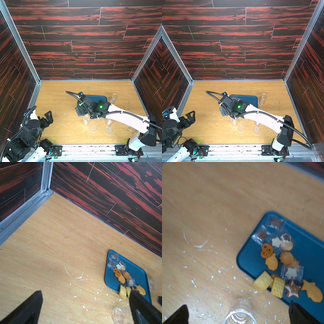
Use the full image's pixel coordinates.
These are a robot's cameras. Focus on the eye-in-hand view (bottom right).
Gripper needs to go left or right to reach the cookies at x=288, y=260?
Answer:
Right.
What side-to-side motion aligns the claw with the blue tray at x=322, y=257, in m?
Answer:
Right by 0.265 m.
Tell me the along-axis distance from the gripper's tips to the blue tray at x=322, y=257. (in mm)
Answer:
~229 mm.
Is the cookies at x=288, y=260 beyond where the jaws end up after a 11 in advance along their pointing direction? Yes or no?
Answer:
No.
